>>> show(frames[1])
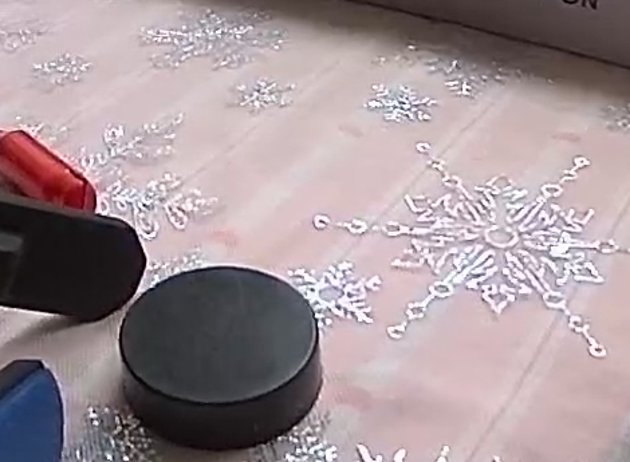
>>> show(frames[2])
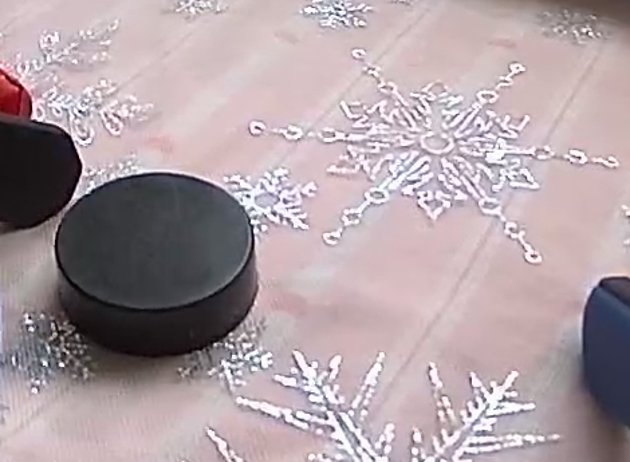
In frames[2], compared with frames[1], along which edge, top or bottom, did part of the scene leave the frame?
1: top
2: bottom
1
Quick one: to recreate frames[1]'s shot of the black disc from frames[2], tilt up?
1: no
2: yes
2
